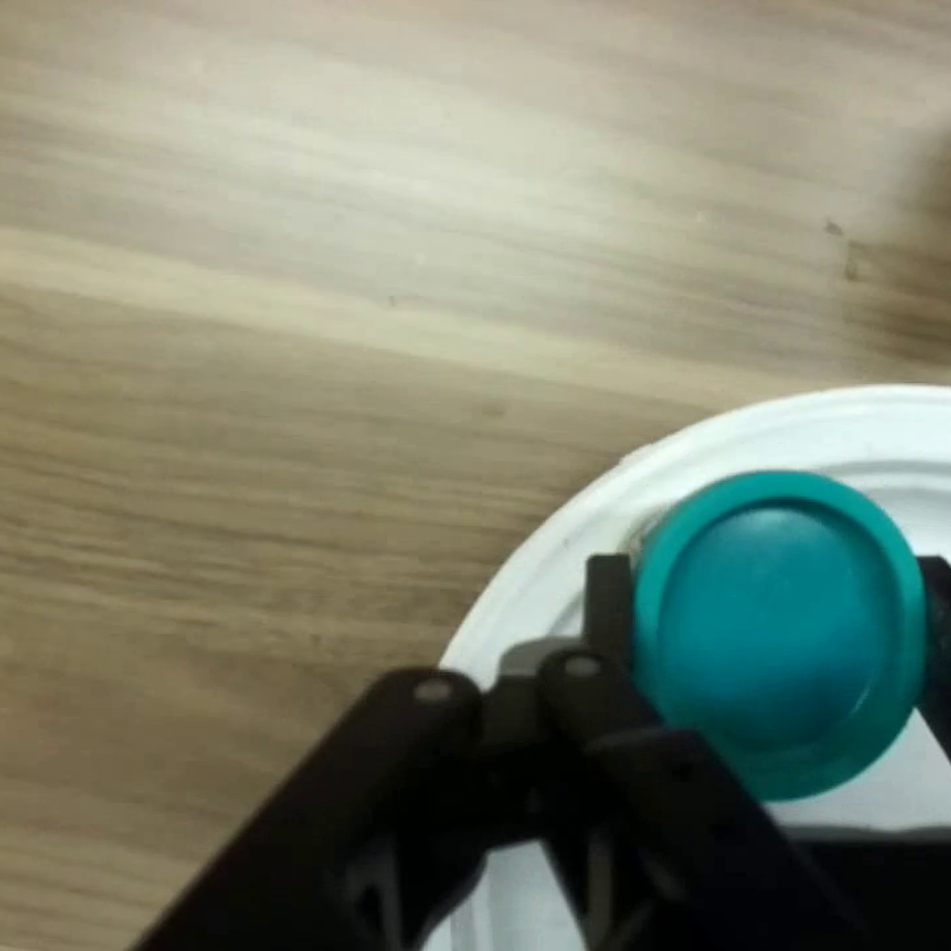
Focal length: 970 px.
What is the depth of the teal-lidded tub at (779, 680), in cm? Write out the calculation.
Physical size: about 5.1 cm
Edges: (780, 470), (780, 801)
Size in the image = 801 - 470 = 331 px
Distance = focal length * physical size / size in the image = 970 * 5.1 / 331 = 14.9 cm
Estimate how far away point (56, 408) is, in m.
0.221
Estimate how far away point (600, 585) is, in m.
0.149
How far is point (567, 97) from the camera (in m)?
0.220
